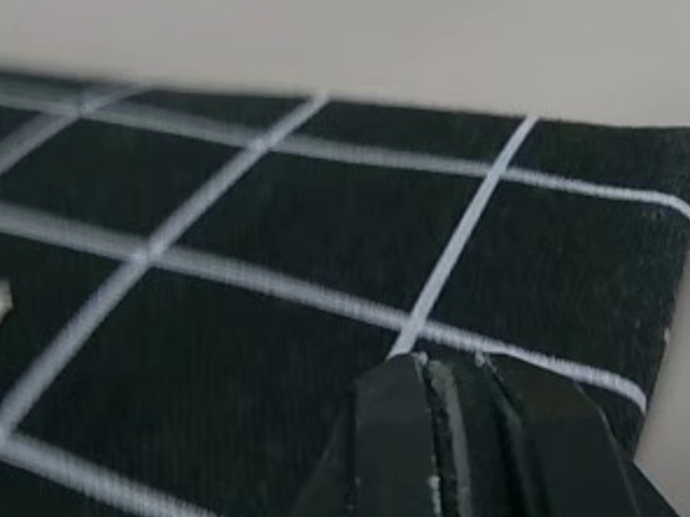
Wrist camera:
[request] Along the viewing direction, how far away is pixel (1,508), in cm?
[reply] 11.2 centimeters
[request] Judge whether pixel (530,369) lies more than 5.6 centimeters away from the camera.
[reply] Yep
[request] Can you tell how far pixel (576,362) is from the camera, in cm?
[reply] 12.0 centimeters
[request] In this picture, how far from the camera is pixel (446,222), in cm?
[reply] 14.5 centimeters
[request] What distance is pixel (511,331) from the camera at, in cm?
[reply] 12.4 centimeters
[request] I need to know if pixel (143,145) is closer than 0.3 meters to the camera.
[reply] Yep
